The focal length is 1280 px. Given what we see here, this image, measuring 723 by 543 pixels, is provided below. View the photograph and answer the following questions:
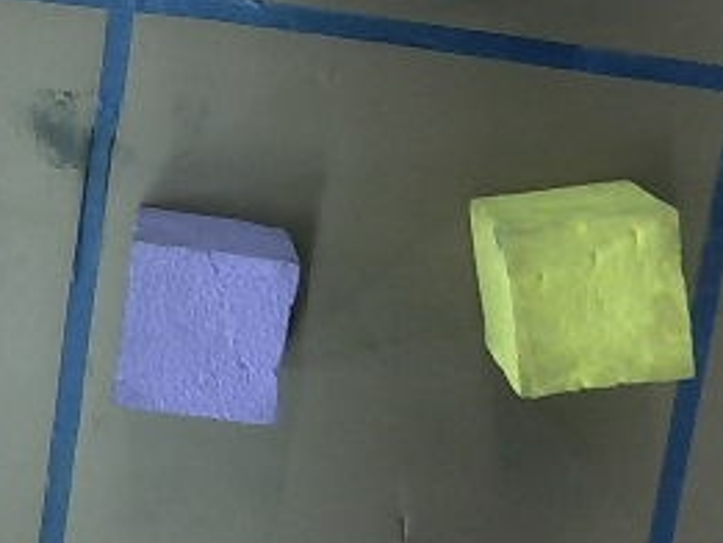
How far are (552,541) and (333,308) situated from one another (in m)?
0.129

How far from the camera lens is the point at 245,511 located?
0.521 m

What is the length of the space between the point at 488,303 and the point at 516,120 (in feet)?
0.231

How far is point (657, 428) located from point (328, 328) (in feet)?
0.446

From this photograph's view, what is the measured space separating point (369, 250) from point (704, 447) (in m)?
0.155

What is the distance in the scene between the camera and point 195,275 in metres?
0.434

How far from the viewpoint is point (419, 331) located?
20.14 inches

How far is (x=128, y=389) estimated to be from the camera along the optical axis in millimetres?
440

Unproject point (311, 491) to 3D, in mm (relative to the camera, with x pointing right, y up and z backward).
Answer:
(-20, -87, -522)

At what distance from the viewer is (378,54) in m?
0.485

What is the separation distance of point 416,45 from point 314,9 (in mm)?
41

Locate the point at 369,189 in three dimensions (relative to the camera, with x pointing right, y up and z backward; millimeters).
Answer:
(3, 32, -496)

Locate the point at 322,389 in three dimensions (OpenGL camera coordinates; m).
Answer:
(-0.016, -0.046, -0.513)

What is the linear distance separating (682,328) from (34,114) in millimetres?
246

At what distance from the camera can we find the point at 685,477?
537 mm

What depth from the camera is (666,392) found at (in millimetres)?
528

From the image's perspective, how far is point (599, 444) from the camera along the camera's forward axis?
530 mm

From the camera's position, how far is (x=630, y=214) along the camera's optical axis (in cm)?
45.1
